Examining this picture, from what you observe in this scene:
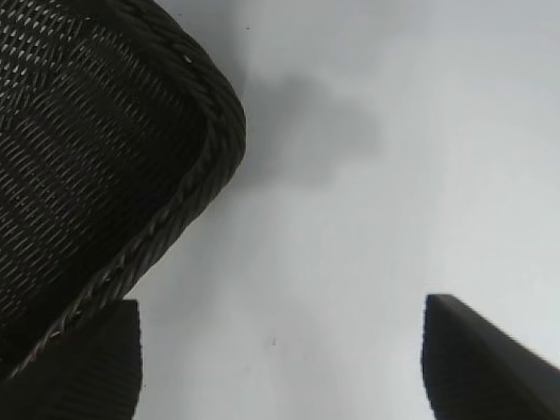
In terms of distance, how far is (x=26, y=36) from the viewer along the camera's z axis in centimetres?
32.2

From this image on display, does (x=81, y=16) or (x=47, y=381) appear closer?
(x=47, y=381)

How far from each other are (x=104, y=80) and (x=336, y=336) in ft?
0.671

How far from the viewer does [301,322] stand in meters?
0.311

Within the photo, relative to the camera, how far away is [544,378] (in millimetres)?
85

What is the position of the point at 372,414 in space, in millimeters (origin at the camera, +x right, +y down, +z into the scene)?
(50, 110, 301)

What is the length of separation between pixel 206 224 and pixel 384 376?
13.2 cm

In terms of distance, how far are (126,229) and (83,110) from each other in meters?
0.077

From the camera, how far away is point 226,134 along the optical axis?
25.9cm

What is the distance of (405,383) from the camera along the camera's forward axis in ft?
0.977

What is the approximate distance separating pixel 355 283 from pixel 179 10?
0.197 m

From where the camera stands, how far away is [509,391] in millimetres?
84

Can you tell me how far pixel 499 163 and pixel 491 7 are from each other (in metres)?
0.084

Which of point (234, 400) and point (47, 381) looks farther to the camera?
point (234, 400)

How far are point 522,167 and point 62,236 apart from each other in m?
0.271

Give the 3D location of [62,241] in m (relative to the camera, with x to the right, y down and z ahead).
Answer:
(-0.136, 0.020, 0.342)

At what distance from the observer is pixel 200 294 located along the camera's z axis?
32.5cm

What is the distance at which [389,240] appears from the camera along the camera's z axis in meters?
0.302

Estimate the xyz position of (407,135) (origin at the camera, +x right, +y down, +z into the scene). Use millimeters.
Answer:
(70, -41, 302)

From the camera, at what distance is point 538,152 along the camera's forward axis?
0.944 ft

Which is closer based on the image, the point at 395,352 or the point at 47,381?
the point at 47,381
